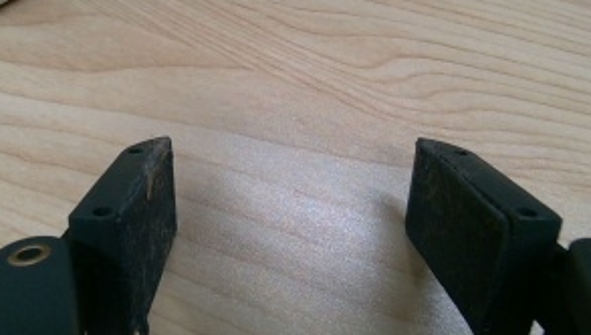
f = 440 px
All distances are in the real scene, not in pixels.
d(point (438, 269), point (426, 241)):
9mm
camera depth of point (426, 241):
97mm
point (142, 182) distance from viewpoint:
73mm
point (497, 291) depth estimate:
72mm
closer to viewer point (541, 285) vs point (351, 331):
point (541, 285)
